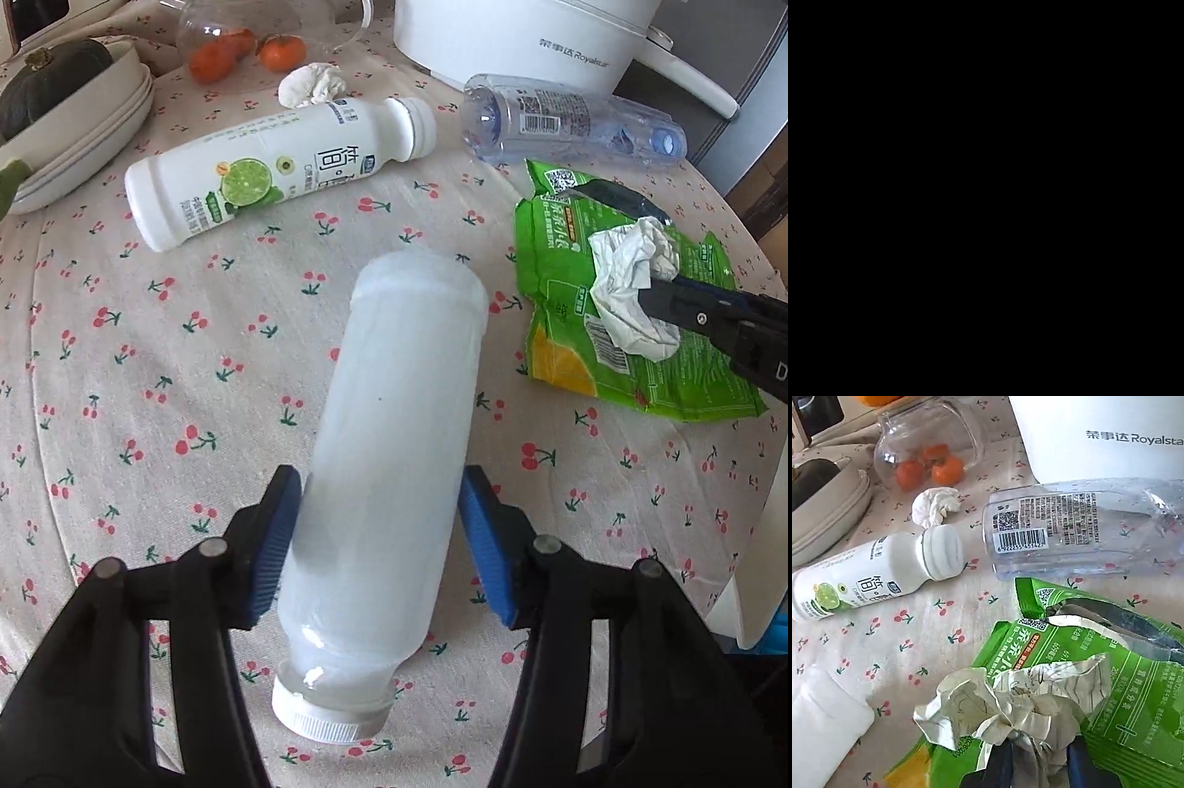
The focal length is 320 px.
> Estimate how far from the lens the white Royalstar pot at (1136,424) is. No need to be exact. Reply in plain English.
The estimated depth of the white Royalstar pot at (1136,424) from the camera is 16cm.
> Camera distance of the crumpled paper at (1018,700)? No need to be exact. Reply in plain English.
The camera sees the crumpled paper at (1018,700) at a depth of 11cm.
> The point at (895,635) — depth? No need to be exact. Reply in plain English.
The point at (895,635) lies at roughly 22cm from the camera.
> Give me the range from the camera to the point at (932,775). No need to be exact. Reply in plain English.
Seen from the camera, the point at (932,775) lies at a depth of 13cm.
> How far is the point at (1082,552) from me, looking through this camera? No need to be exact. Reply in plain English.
Relative to the camera, the point at (1082,552) sits at a depth of 16cm.
